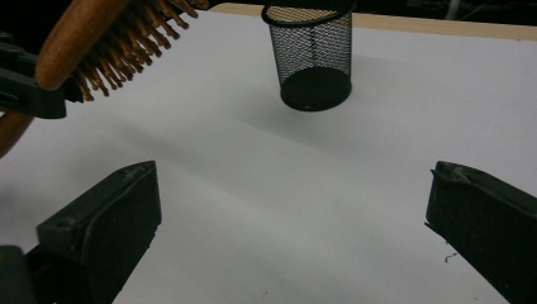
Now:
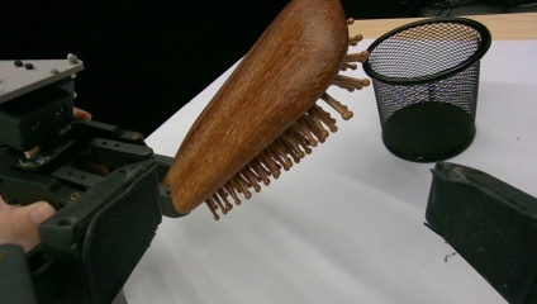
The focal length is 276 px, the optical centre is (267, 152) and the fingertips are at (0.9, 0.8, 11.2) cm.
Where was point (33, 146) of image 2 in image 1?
out of view
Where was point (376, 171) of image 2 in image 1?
[272, 118]
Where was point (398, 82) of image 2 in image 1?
[287, 25]
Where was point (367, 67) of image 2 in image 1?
[265, 14]
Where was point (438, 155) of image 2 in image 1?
[323, 104]
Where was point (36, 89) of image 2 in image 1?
out of view
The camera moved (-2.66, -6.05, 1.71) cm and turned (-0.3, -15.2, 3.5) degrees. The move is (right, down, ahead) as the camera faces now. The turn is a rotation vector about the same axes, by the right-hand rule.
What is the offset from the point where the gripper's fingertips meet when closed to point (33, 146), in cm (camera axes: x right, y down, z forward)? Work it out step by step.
In image 1: out of view, so can't triangulate
Depth ≈ 17.9 cm
Right of the camera ≈ -15.4 cm
Down from the camera ≈ -0.4 cm
From the fingertips = (right, down, depth) − fingertips = (-15.4, -0.4, 17.9) − (0.9, 0.8, 11.2) = (-16.3, -1.2, 6.7) cm
Between the fingers? no
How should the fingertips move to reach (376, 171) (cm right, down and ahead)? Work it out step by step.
In image 1: (272, 118)
Lens distortion: small
Without the rotation = (272, 118) rotated by (0.3, 15.2, -3.5) degrees = (345, 113)
Disparity in y = 113 − 171 = -58 px
Pixels from centre = 113 − 152 = -39 px
Depth = (focal length × move down − pixels from centre × move ahead) / disparity = (276 × (-6.05) − (-39) × 1.71) / (-58) = (-1669.8 − (-66.69)) / (-58) = -1603.11 / (-58) = 27.6 cm
Right of the camera = (x − centre x) × depth / focal length = (376 − 267) × 27.6 / 276 = 10.9 cm
Down from the camera = (y − centre y) × depth / focal length = (171 − 152) × 27.6 / 276 = 1.9 cm
From the fingertips = (right, down, depth) − fingertips = (10.9, 1.9, 27.6) − (0.9, 0.8, 11.2) = (10.0, 1.1, 16.4) cm
Between the fingers? no
